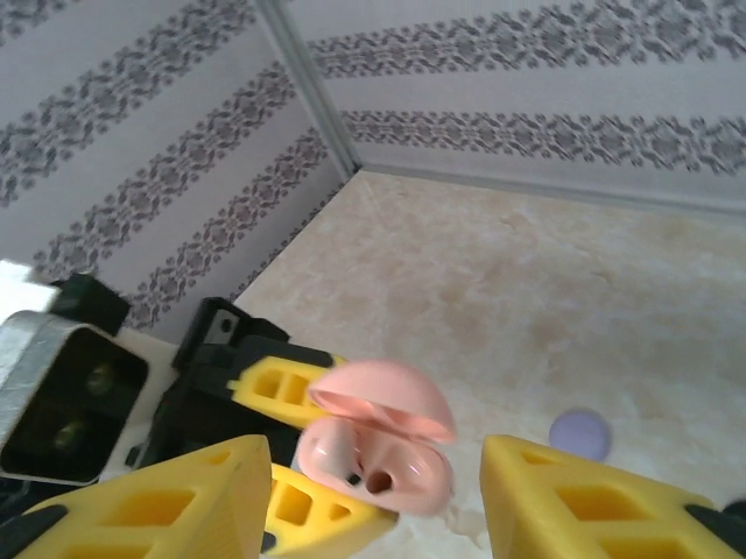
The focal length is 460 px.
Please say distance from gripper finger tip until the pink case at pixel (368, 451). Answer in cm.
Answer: 5
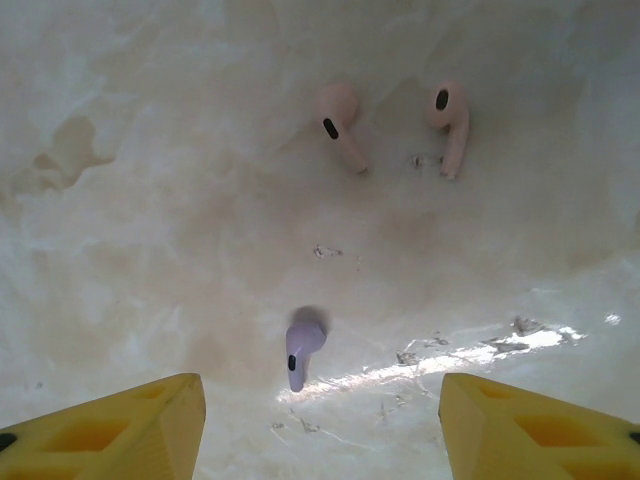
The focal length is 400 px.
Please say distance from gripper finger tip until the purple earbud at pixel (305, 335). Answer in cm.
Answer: 7
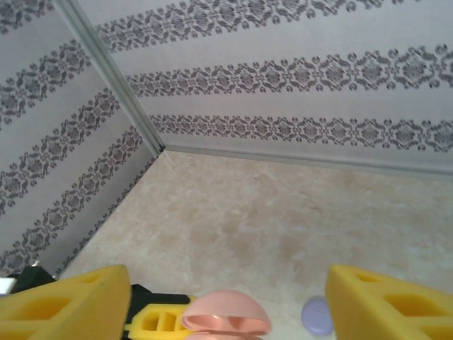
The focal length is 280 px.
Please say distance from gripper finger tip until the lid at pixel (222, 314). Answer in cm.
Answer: 6
